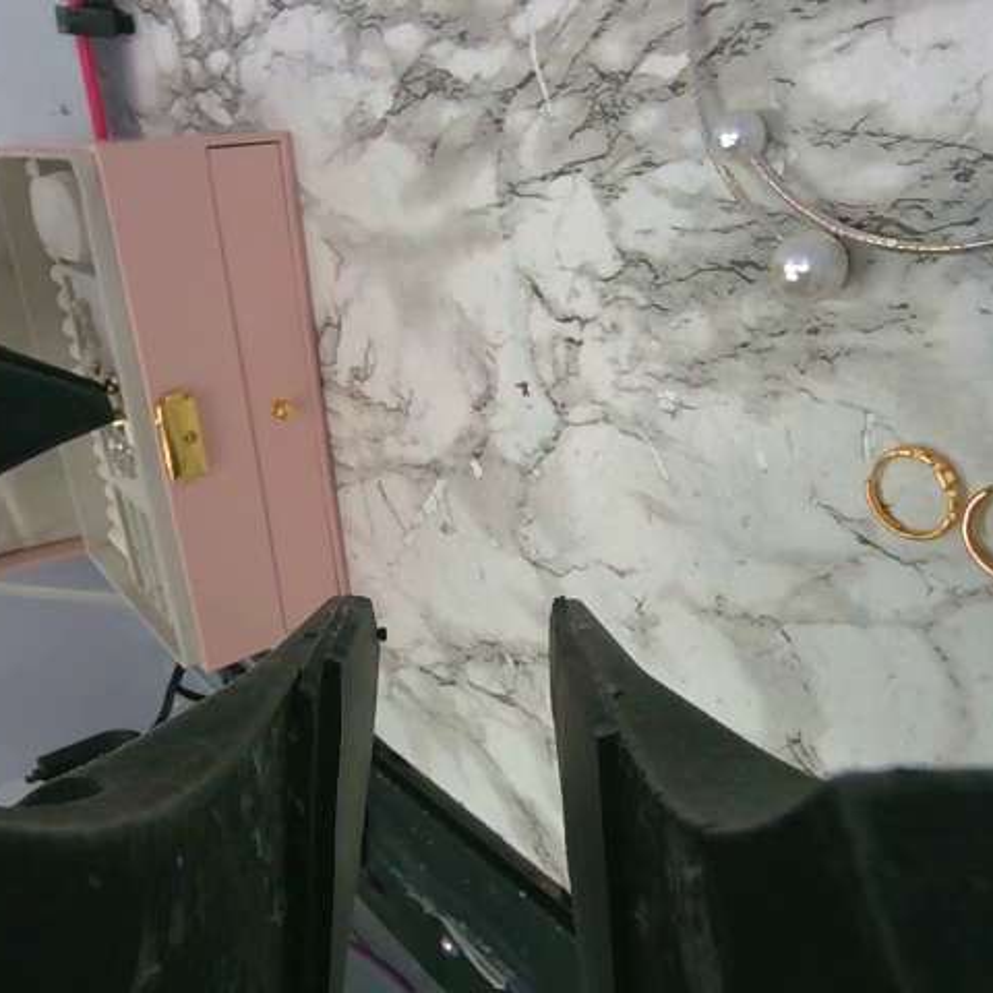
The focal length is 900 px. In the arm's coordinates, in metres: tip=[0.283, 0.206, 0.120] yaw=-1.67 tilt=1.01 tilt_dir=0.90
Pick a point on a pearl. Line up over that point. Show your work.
Pearl: pixel (811, 267)
Where the gripper would land: (838, 473)
Gap right in the image ≈ -0.005 m
Gap up in the image ≈ 0.047 m
Image right, in the arm's axes = (cos(yaw), sin(yaw)) = (cos(-1.67), sin(-1.67)) = (-0.099, -0.995)
Image up, in the arm's axes = (-sin(yaw), cos(yaw)) = (0.995, -0.099)
Move = gap right · image right + gap up · image up = -0.005 · (-0.099, -0.995) + 0.047 · (0.995, -0.099) = (0.047, 0.000) m
Goal = tip + move = (0.283, 0.206) + (0.047, 0.000) = (0.330, 0.206) m
Distance to move = √(0.047² + 0.000²) = 0.047 m
Lined up to begin with (within 0.02 m)? 0.047 ≥ 0.02, so no
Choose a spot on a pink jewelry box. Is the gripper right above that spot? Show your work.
Pink jewelry box: pixel (191, 497)
Where the gripper would land: (838, 473)
Gap right in the image ≈ -0.253 m
Gap up in the image ≈ -0.069 m
Image right, in the arm's axes = (cos(yaw), sin(yaw)) = (cos(-1.67), sin(-1.67)) = (-0.099, -0.995)
Image up, in the arm's axes = (-sin(yaw), cos(yaw)) = (0.995, -0.099)
Move = gap right · image right + gap up · image up = -0.253 · (-0.099, -0.995) + (-0.069) · (0.995, -0.099) = (-0.044, 0.259) m
Goal = tip + move = (0.283, 0.206) + (-0.044, 0.259) = (0.239, 0.465) m
Distance to move = √((-0.044)² + 0.259²) = 0.263 m
Lined up (within 0.02 m)? 0.263 ≥ 0.02, so no
